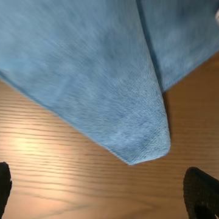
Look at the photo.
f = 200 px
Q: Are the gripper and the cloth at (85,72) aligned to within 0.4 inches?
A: No.
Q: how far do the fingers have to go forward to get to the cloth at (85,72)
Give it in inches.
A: 4.8 inches.
